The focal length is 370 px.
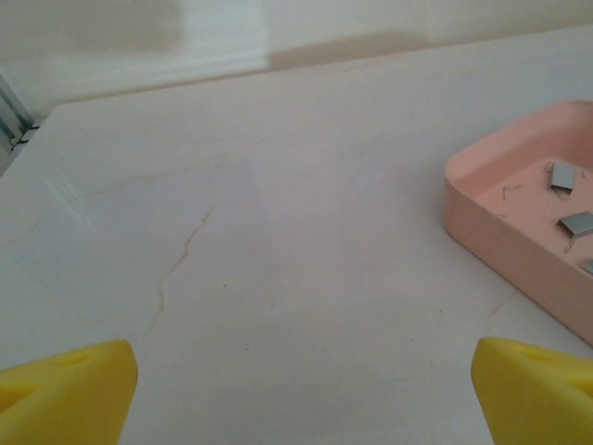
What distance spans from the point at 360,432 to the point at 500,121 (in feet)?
0.89

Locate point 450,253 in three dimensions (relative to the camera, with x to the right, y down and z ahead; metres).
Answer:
(0.092, 0.019, 0.218)

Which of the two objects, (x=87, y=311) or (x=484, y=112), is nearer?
(x=87, y=311)

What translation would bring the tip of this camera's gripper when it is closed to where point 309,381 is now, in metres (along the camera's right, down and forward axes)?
(0.005, 0.043, 0.083)

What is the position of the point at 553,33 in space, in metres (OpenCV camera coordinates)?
(0.290, -0.213, 0.408)

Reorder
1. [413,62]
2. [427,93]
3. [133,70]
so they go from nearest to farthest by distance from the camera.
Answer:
[427,93]
[413,62]
[133,70]

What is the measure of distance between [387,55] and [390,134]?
16.6 centimetres

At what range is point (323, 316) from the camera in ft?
0.66

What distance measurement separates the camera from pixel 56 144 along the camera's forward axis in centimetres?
37.4

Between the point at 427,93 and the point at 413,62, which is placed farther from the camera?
the point at 413,62

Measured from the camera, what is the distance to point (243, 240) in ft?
0.81

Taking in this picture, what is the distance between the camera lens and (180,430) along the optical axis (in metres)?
0.17

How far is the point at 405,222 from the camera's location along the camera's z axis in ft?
0.79

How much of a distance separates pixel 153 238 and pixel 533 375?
0.791 ft

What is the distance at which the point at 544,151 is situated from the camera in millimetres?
255

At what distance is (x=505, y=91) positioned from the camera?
1.106ft

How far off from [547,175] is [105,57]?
458 millimetres

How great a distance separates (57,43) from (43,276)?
0.30m

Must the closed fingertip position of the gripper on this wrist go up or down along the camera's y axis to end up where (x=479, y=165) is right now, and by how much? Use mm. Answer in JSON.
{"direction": "up", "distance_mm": 70}

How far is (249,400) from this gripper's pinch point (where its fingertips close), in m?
0.10

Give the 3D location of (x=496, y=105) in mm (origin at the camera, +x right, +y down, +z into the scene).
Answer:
(178, -104, 322)

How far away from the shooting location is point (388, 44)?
432 millimetres

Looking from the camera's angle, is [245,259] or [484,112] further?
[484,112]

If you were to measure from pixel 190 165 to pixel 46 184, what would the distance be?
13.4cm

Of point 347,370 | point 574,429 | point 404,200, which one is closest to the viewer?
point 574,429

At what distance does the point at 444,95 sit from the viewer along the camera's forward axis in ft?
1.13

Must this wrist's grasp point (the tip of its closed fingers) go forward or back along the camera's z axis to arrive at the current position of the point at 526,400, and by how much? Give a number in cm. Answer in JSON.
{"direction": "back", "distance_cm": 2.1}
